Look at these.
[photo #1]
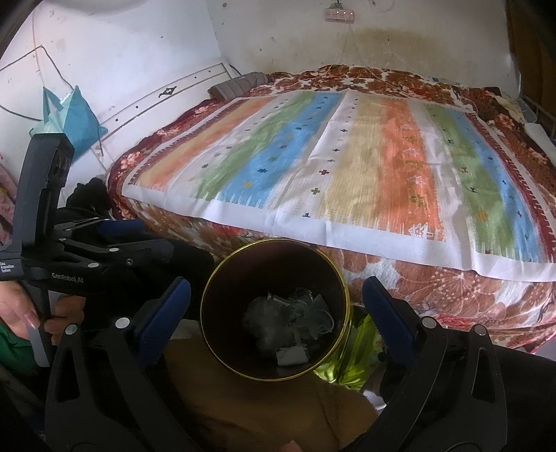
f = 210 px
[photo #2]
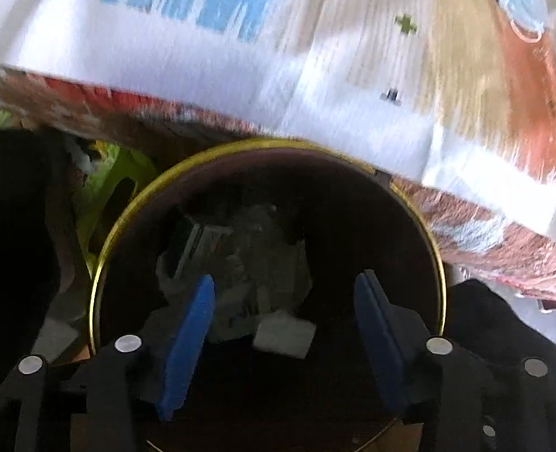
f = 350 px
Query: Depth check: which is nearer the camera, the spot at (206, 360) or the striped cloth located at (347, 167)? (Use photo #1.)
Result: the spot at (206, 360)
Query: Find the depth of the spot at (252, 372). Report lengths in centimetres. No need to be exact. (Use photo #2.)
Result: 35 cm
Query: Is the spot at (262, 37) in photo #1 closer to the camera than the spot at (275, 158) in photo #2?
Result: no
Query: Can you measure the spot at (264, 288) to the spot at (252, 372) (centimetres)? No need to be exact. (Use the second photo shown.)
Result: 10 cm
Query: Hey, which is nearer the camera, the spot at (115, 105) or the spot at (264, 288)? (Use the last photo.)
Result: the spot at (115, 105)
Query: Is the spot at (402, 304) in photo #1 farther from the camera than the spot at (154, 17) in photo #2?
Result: no
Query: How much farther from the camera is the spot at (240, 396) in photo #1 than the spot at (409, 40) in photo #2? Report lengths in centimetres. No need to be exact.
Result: 7 cm
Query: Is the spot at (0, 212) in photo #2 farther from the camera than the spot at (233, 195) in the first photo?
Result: no
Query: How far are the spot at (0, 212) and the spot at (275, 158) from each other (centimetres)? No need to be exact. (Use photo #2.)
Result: 20 cm
